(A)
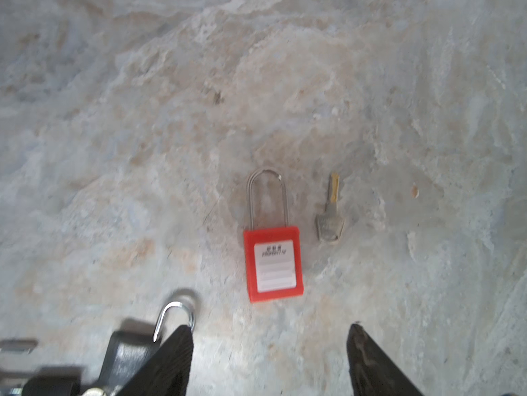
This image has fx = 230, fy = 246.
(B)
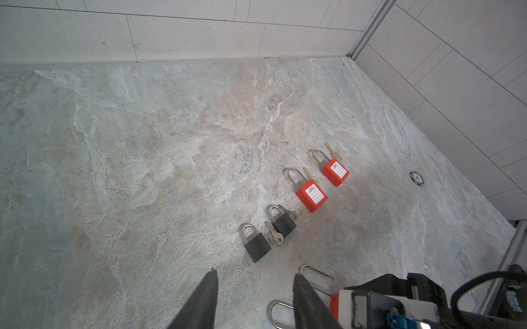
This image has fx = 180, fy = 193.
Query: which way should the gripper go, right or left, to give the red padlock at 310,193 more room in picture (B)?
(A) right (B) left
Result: (B)
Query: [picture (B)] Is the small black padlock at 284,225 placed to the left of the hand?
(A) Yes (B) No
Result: (B)
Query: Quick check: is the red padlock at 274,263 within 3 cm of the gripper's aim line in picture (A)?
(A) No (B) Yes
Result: (B)
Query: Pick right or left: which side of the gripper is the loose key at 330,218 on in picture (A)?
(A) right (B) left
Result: (A)
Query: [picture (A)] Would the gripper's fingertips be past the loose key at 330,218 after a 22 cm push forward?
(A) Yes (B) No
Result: (A)
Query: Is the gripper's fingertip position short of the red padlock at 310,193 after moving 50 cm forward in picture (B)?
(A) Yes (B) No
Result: (B)
